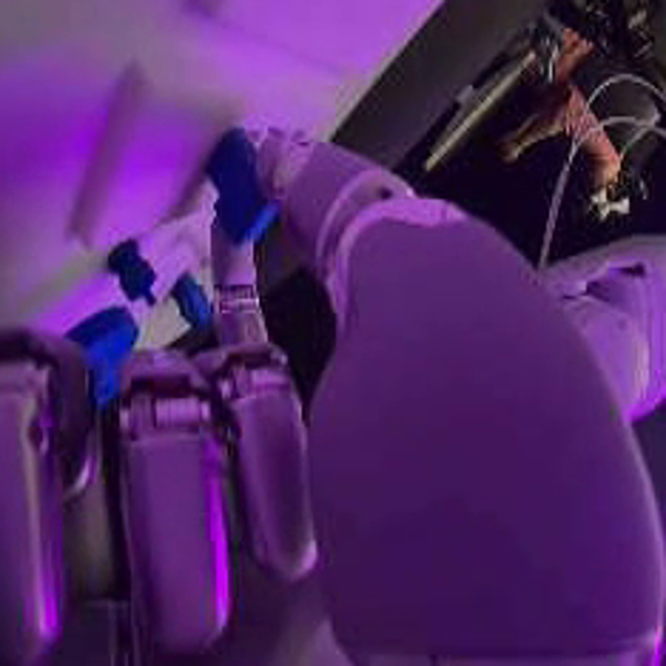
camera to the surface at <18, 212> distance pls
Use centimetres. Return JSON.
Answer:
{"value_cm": 7.2}
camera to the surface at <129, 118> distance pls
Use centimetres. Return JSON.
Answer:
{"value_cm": 8.0}
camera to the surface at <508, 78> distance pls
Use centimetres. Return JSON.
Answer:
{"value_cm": 119.1}
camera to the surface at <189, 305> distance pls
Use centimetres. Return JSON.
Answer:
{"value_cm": 21.5}
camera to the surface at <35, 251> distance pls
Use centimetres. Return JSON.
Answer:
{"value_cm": 8.7}
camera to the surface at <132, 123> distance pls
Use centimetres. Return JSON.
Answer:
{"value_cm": 8.3}
